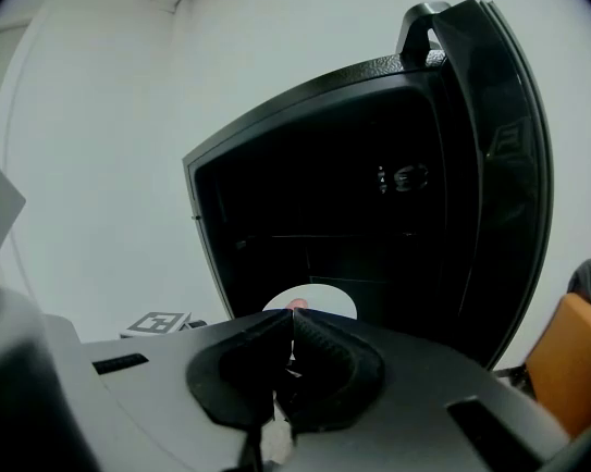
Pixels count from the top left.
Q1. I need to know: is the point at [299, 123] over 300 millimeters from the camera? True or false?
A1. False

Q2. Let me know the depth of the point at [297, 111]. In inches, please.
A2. 5.2 inches

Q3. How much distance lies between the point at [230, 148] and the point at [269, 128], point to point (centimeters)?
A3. 6.6 centimeters

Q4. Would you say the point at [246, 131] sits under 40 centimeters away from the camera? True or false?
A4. True

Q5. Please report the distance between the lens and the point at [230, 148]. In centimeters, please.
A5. 18.7 centimeters

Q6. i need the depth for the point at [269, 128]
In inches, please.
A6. 6.0 inches

